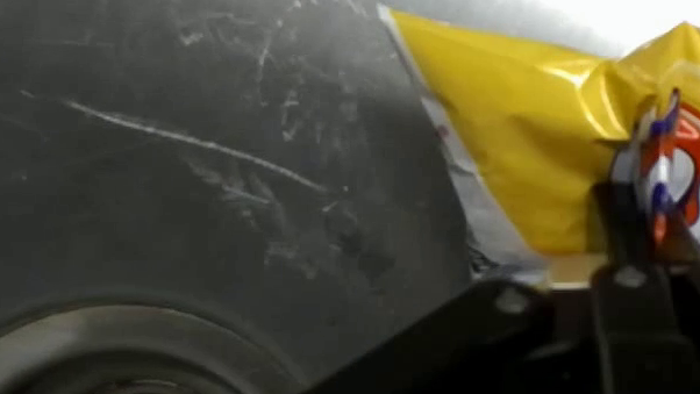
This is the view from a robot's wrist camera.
Input: Find the distance between the point at (204, 29) and the camera. Use mm. Just the number.
Output: 215
Input: Estimate the camera's range to the point at (59, 207). Use mm. Just the number.
Output: 218
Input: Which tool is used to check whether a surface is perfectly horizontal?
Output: A spirit level
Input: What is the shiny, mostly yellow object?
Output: A plastic packet
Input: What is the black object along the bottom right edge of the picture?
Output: A gripper
Input: Could you work out the distance between the packet @ (502, 136) and the basin floor @ (72, 31)? Use mm. Just the number.
Output: 112
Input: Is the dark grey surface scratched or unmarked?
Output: Scratched
Input: Which is closer: the basin floor @ (72, 31), the packet @ (502, 136)?
Output: packet
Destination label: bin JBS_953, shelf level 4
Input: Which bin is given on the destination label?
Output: JBS_953
